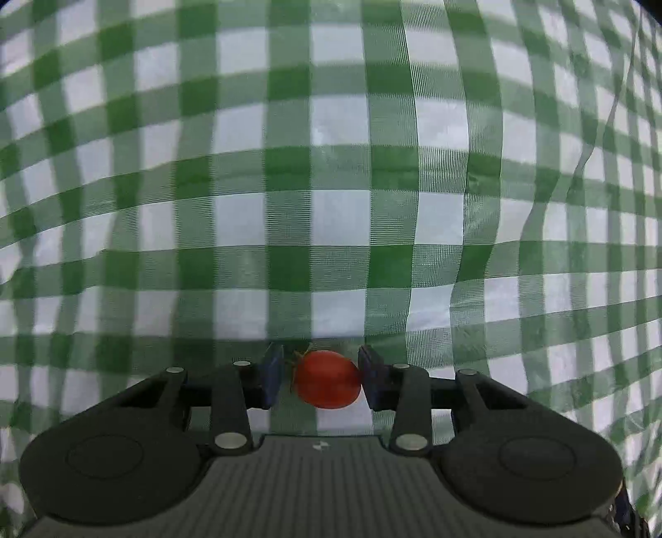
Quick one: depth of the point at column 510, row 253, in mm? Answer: I'd say 191 millimeters.
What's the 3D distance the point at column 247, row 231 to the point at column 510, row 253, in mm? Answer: It's about 183 millimeters.
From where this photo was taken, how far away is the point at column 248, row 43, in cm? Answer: 15.5 centimeters.
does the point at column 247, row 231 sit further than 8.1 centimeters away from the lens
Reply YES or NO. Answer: YES
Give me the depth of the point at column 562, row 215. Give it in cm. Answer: Somewhere near 19.3 centimeters.
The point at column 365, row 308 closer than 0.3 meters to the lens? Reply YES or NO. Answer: YES
